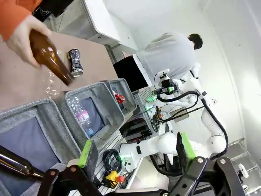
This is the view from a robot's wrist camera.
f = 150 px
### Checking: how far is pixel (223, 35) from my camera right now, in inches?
About 93 inches

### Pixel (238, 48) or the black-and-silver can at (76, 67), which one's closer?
The black-and-silver can at (76, 67)

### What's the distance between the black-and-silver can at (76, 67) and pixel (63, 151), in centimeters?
About 37 centimeters

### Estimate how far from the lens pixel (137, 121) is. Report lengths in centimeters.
About 234 centimeters

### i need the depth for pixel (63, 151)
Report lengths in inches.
About 17 inches

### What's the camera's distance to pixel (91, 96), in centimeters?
About 71 centimeters

